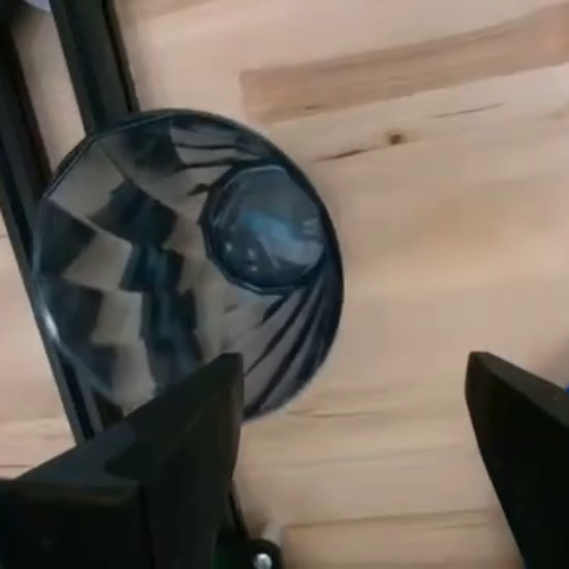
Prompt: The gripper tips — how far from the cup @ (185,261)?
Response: 0.148 m, roughly.

